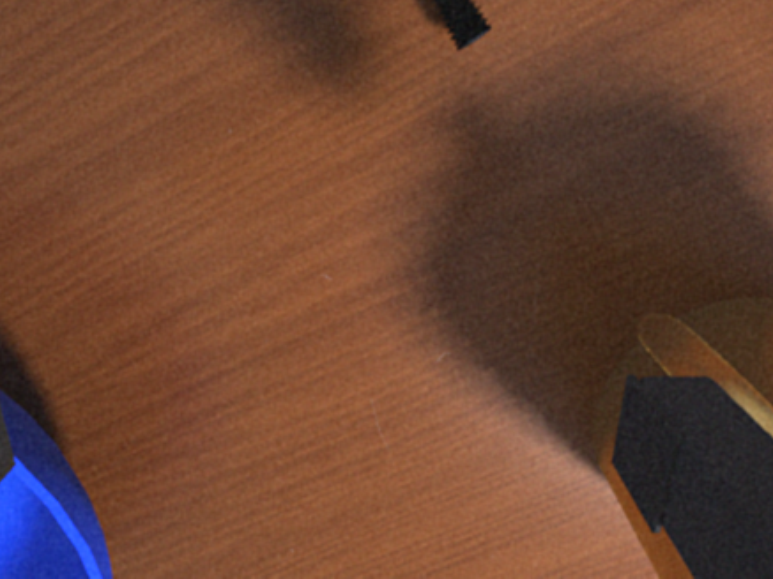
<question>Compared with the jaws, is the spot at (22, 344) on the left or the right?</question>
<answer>left</answer>
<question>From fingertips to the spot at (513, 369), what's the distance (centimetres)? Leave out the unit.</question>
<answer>10.2</answer>
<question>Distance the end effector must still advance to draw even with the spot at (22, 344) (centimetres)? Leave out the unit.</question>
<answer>7.4</answer>
